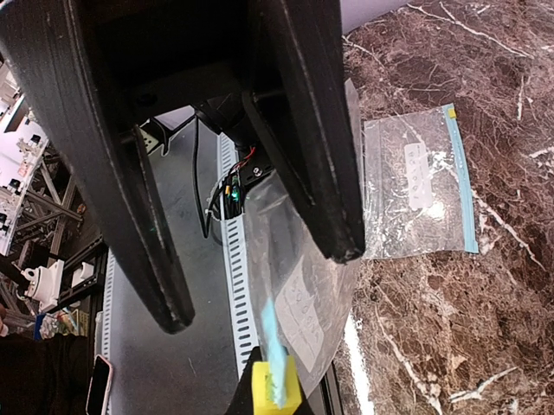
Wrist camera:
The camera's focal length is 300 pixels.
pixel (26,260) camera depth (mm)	1802
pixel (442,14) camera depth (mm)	398
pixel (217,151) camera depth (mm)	562
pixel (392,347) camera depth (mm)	258
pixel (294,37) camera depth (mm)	49
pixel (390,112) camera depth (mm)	380
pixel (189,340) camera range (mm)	402
